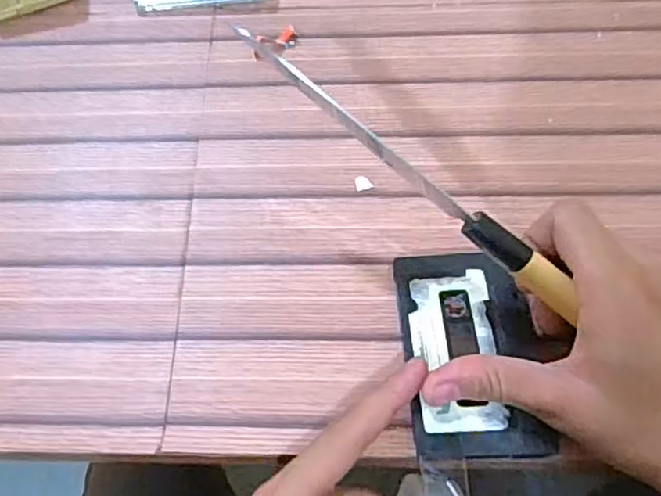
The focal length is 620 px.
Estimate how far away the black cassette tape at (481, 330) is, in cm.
30.5
